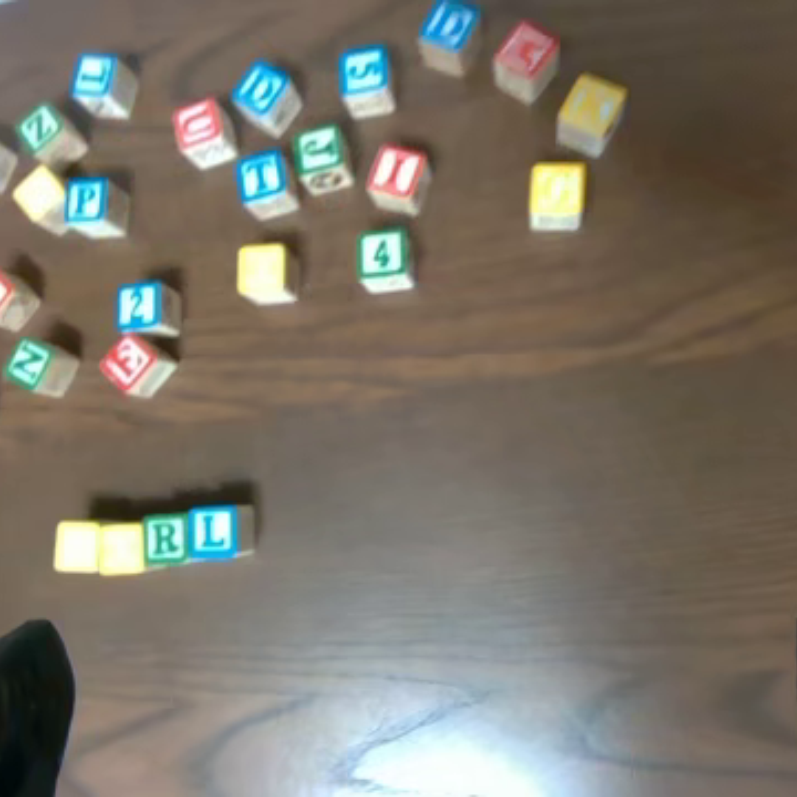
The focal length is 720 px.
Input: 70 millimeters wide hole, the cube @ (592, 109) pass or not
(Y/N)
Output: Y
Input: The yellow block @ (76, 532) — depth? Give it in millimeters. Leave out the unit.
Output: 454
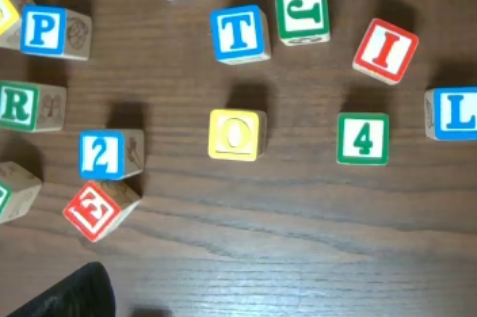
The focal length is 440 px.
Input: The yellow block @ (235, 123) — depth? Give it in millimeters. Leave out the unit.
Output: 269
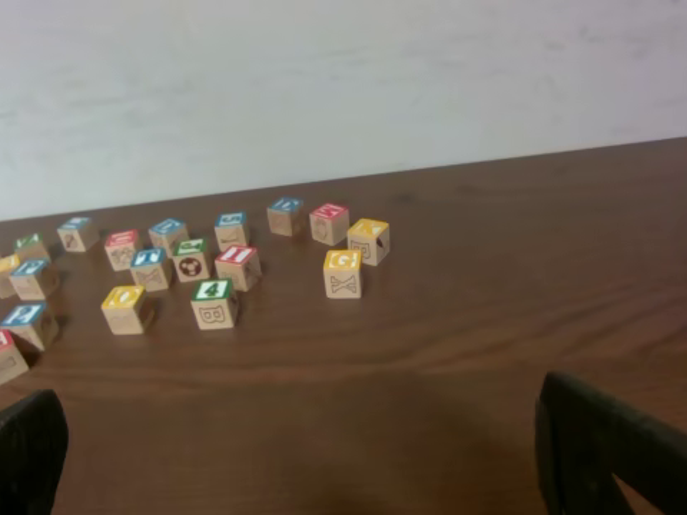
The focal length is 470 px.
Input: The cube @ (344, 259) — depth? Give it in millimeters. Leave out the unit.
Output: 394
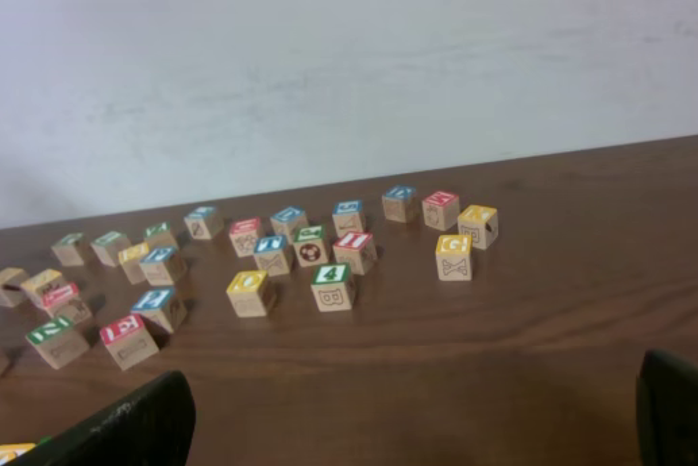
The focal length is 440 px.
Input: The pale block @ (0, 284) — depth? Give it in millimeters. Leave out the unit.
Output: 463
